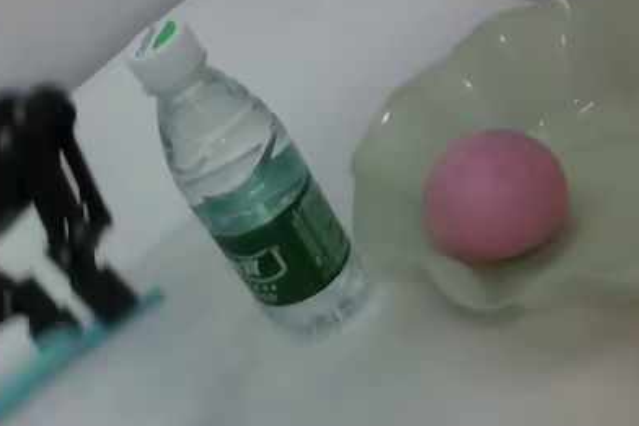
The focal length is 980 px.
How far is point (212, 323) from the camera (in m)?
0.564
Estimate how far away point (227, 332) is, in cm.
55.1
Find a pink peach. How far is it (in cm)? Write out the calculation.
Location: (493, 196)
Edge pixels: (424, 207), (566, 187)
Span in pixels = sqrt((566 - 424)^2 + (207 - 187)^2) = 143 px
Real span ≈ 6.4 cm
Distance = focal length * real span / span in pixels = 980 * 6.4 / 143 = 43.9 cm
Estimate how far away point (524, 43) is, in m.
0.526
